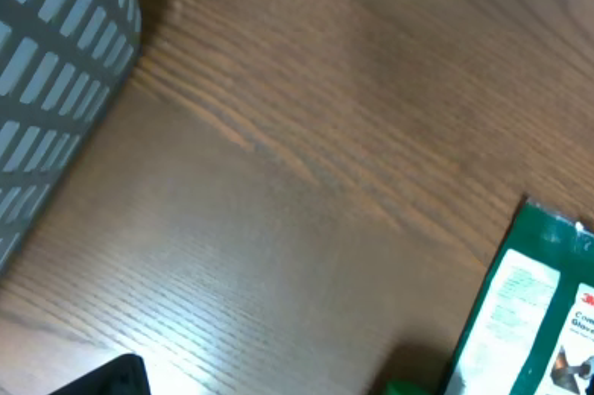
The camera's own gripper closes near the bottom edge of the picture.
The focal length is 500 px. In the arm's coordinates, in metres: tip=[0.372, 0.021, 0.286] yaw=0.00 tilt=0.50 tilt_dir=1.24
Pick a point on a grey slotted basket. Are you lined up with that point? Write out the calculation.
Grey slotted basket: at (8, 17)
Spot straight below the gripper: (296, 257)
Offset right in the picture ≈ -0.119 m
Offset up in the picture ≈ 0.107 m
Picture right, in the arm's axes = (cos(yaw), sin(yaw)) = (cos(0.00), sin(0.00)) = (1.000, 0.000)
Picture up, in the arm's axes = (-sin(yaw), cos(yaw)) = (0.000, 1.000)
Move = offset right × picture right + offset up × picture up = -0.119 × (1.000, 0.000) + 0.107 × (0.000, 1.000) = (-0.119, 0.107) m
Target = tip + move = (0.372, 0.021) + (-0.119, 0.107) = (0.253, 0.128) m
Length of the move = √((-0.119)² + 0.107²) = 0.160 m
Lined up (within 0.02 m)? 0.160 ≥ 0.02, so no
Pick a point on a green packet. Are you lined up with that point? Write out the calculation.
Green packet: at (568, 284)
Spot straight below the gripper: (296, 257)
Offset right in the picture ≈ 0.224 m
Offset up in the picture ≈ -0.023 m
Picture right, in the arm's axes = (cos(yaw), sin(yaw)) = (cos(0.00), sin(0.00)) = (1.000, 0.000)
Picture up, in the arm's axes = (-sin(yaw), cos(yaw)) = (0.000, 1.000)
Move = offset right × picture right + offset up × picture up = 0.224 × (1.000, 0.000) + (-0.023) × (0.000, 1.000) = (0.224, -0.023) m
Target = tip + move = (0.372, 0.021) + (0.224, -0.023) = (0.596, -0.002) m
Length of the move = √(0.224² + (-0.023)²) = 0.225 m
Lined up (within 0.02 m)? 0.225 ≥ 0.02, so no
